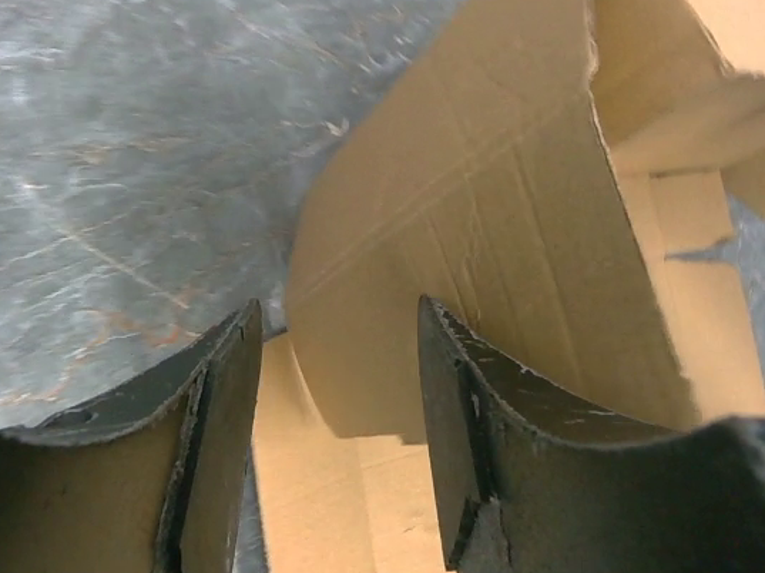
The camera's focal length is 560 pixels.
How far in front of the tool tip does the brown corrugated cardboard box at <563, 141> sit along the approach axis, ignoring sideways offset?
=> 0.009 m
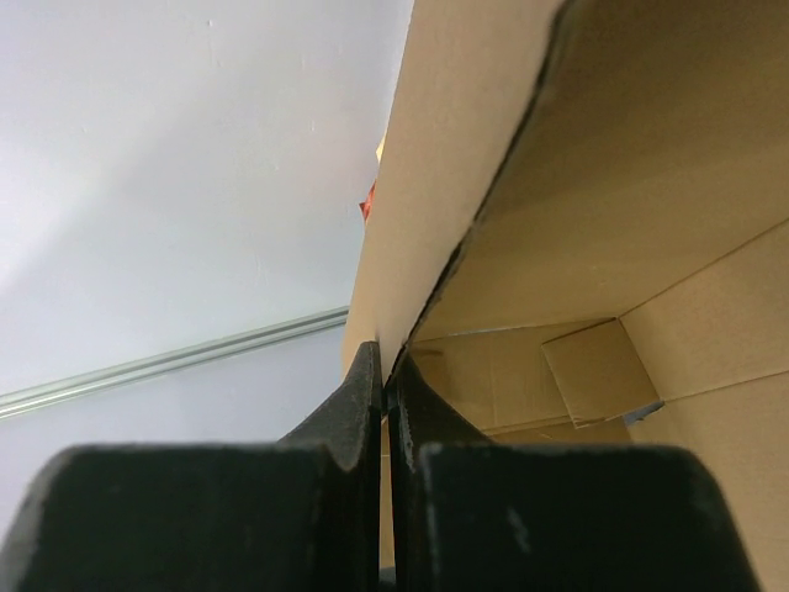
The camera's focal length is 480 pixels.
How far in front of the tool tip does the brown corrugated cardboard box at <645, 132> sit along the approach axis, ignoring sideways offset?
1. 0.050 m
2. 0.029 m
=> 1
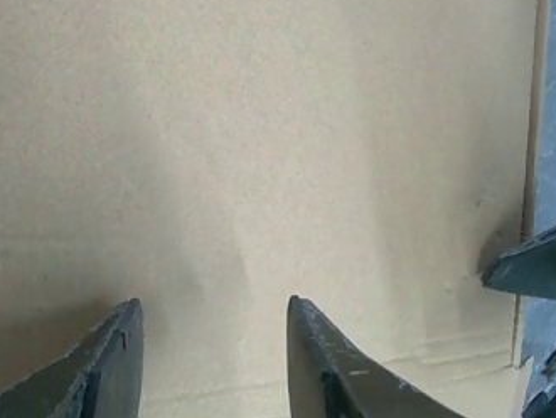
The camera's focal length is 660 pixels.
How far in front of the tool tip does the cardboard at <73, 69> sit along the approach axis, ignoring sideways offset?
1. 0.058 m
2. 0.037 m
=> 2
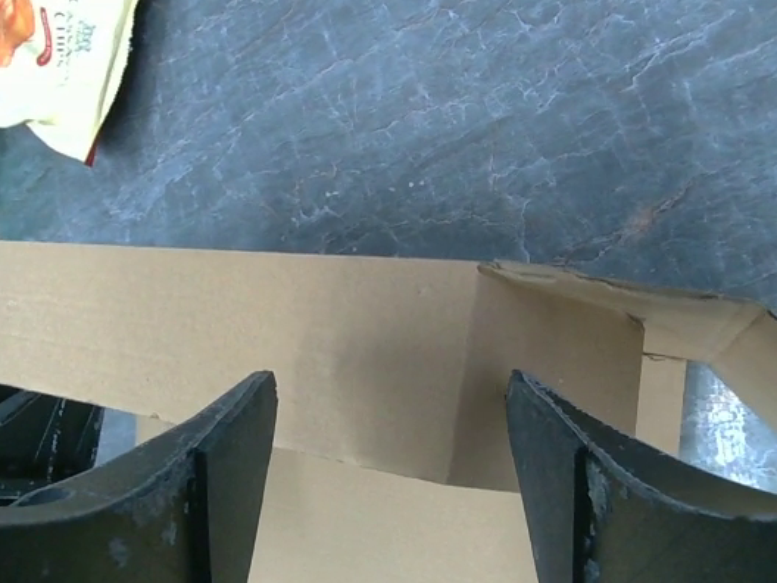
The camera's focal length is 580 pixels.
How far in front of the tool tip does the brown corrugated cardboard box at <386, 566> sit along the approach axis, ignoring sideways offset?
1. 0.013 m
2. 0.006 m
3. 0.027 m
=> 3
